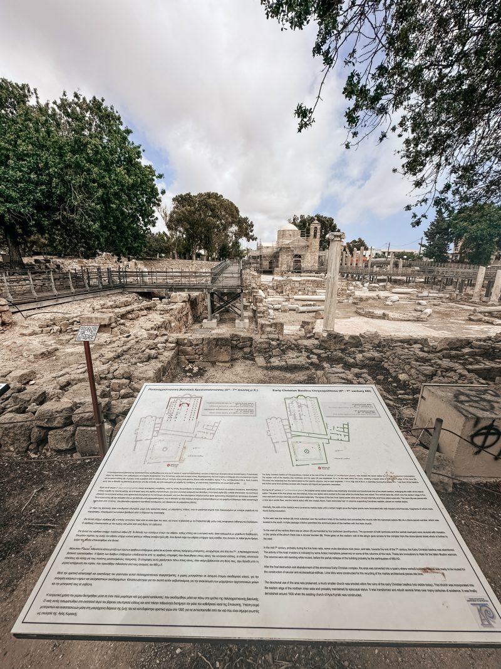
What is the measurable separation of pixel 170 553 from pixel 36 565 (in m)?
1.90

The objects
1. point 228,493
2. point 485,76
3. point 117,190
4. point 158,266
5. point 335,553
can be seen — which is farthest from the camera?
point 158,266

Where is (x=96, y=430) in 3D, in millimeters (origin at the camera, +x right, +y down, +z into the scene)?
(-1816, 1132, 3076)

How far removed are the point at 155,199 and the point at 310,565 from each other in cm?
1870

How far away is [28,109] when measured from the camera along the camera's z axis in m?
12.6

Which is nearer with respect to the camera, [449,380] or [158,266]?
[449,380]

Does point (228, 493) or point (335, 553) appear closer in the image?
point (335, 553)

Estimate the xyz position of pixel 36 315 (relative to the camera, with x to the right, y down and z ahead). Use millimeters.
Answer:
(-7876, -713, 9562)

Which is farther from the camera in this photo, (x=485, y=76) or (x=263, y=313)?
(x=263, y=313)

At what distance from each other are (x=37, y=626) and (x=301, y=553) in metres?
1.33

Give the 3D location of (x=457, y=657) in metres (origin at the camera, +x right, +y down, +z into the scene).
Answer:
(1.43, 2.23, 1.80)

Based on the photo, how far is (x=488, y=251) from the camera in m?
37.4

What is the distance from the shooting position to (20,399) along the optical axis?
3.81m

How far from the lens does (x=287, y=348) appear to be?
22.4ft

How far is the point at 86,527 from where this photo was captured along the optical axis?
1.58 meters

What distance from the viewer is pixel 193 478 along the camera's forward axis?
1803 mm

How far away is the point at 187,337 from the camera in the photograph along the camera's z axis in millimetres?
7039

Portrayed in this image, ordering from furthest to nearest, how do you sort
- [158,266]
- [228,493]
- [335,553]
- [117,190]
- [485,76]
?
1. [158,266]
2. [117,190]
3. [485,76]
4. [228,493]
5. [335,553]

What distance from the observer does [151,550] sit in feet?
4.83

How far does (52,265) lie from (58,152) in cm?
947

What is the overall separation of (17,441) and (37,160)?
1358 centimetres

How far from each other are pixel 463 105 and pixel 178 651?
824cm

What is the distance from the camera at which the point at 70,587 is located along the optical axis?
1.36 meters
